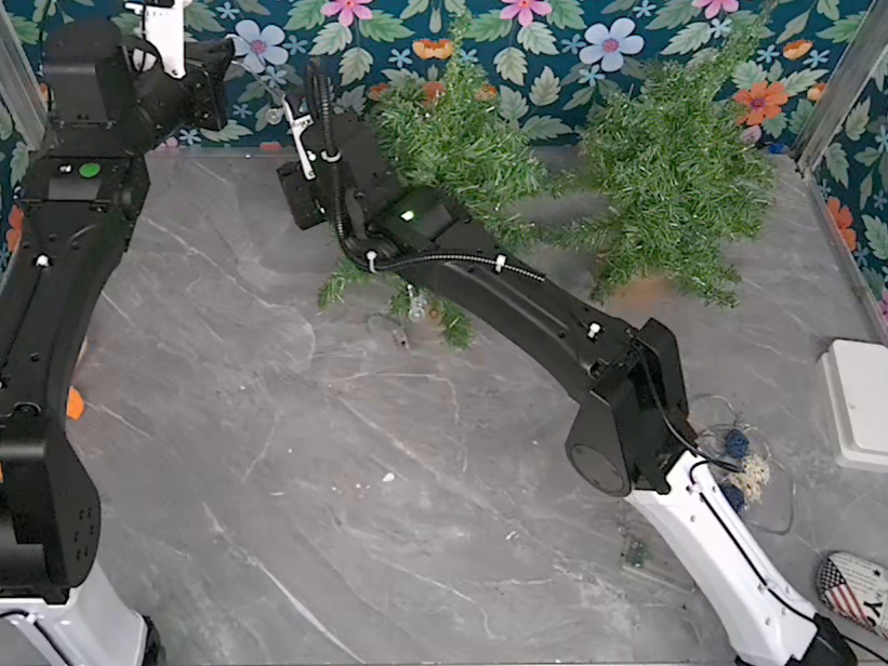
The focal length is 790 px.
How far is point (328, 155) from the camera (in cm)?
70.1
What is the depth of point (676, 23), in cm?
109.5
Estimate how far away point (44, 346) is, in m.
0.497
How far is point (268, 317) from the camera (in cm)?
104.5
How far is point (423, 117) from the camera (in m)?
0.749
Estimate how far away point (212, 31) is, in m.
1.096
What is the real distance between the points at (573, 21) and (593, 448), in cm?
66.3
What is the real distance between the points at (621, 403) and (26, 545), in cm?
40.8
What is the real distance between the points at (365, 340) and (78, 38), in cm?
53.8
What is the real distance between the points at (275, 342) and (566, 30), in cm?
58.4
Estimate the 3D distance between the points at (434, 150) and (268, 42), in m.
0.423
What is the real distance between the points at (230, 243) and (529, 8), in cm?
52.7
